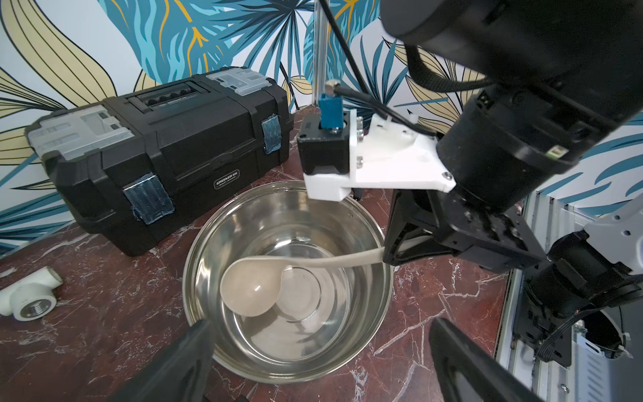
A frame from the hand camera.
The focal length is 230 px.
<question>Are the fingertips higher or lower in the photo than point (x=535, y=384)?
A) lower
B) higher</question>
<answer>B) higher</answer>
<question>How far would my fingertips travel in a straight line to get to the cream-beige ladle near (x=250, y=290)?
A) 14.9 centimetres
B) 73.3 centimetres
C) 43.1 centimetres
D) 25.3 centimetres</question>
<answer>D) 25.3 centimetres</answer>
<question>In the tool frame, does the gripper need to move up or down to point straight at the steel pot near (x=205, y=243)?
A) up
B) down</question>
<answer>B) down</answer>
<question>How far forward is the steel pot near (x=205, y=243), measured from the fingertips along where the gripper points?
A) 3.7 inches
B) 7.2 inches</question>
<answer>B) 7.2 inches</answer>
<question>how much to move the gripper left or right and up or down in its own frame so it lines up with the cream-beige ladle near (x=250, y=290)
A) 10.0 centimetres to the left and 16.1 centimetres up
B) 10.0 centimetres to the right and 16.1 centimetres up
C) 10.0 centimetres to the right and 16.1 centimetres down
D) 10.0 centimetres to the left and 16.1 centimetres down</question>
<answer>D) 10.0 centimetres to the left and 16.1 centimetres down</answer>
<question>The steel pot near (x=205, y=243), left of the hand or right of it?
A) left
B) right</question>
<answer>A) left</answer>
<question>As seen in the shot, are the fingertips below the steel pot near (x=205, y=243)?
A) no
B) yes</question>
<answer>B) yes</answer>
